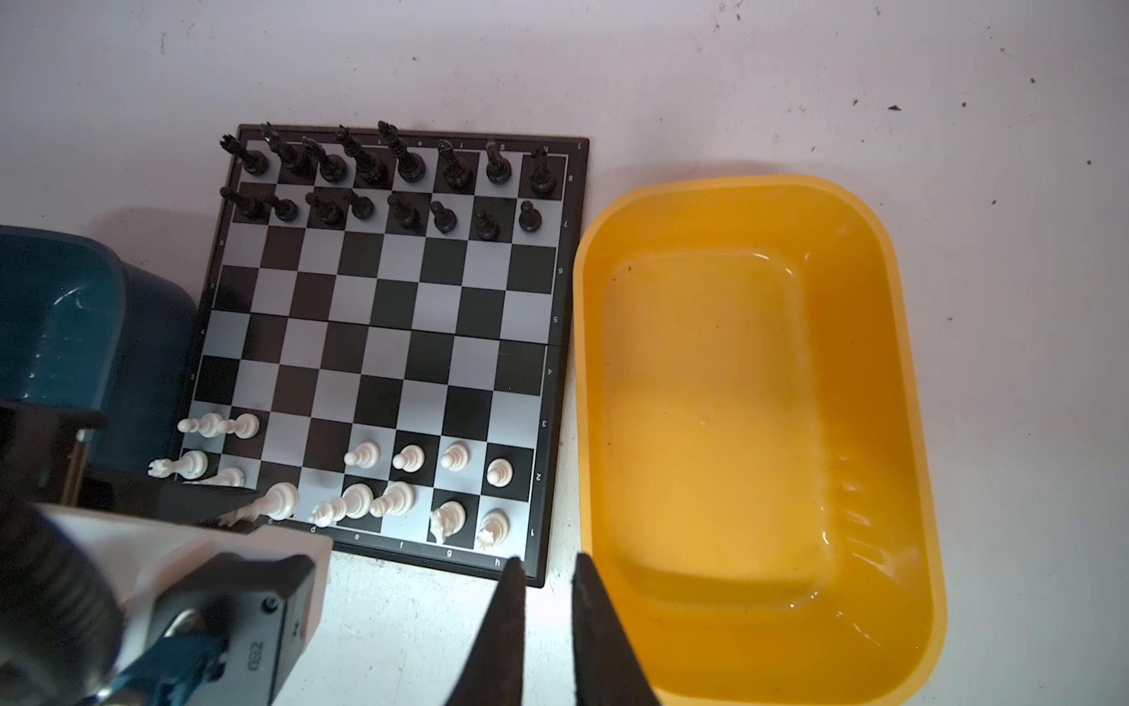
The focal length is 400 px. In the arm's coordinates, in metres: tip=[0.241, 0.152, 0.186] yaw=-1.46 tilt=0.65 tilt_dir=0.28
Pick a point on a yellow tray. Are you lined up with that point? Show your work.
Yellow tray: pixel (758, 523)
Going straight down, the gripper lands at: (571, 479)
Offset right in the picture ≈ 0.117 m
Offset up in the picture ≈ -0.024 m
Picture right, in the arm's axes = (cos(yaw), sin(yaw)) = (cos(-1.46), sin(-1.46)) = (0.111, -0.994)
Picture up, in the arm's axes = (-sin(yaw), cos(yaw)) = (0.994, 0.111)
Move = offset right × picture right + offset up × picture up = 0.117 × (0.111, -0.994) + (-0.024) × (0.994, 0.111) = (-0.011, -0.119) m
Target = tip + move = (0.241, 0.152) + (-0.011, -0.119) = (0.230, 0.033) m
Distance to move = √((-0.011)² + (-0.119)²) = 0.120 m
Lined up (within 0.02 m)? 0.120 ≥ 0.02, so no
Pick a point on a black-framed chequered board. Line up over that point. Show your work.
Black-framed chequered board: pixel (378, 332)
Going straight down, the gripper lands at: (571, 479)
Offset right in the picture ≈ -0.133 m
Offset up in the picture ≈ 0.094 m
Picture right, in the arm's axes = (cos(yaw), sin(yaw)) = (cos(-1.46), sin(-1.46)) = (0.111, -0.994)
Picture up, in the arm's axes = (-sin(yaw), cos(yaw)) = (0.994, 0.111)
Move = offset right × picture right + offset up × picture up = -0.133 × (0.111, -0.994) + 0.094 × (0.994, 0.111) = (0.079, 0.143) m
Target = tip + move = (0.241, 0.152) + (0.079, 0.143) = (0.320, 0.295) m
Distance to move = √(0.079² + 0.143²) = 0.163 m
Lined up before the move (within 0.02 m)? 0.163 ≥ 0.02, so no
